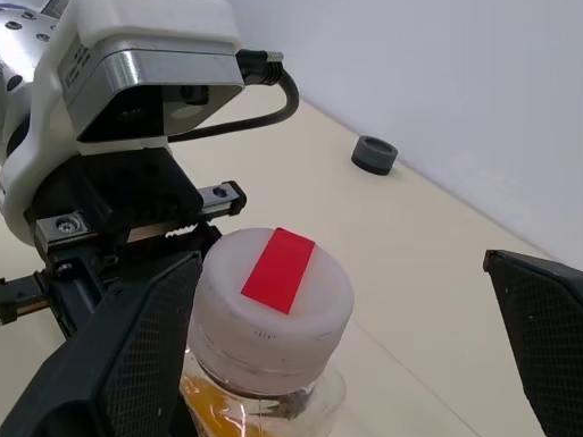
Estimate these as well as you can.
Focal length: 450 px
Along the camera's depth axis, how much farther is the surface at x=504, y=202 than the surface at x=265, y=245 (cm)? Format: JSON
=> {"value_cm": 49.5}
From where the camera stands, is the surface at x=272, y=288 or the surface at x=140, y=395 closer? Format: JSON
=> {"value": "surface at x=140, y=395"}
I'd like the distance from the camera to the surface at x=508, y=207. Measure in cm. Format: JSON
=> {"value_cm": 63.3}
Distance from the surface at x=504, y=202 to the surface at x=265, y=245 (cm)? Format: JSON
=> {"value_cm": 58.8}
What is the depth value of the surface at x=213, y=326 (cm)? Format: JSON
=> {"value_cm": 11.6}
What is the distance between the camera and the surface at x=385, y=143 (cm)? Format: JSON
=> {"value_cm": 66.7}
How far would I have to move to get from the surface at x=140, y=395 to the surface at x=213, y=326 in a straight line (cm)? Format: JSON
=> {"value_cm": 4.9}
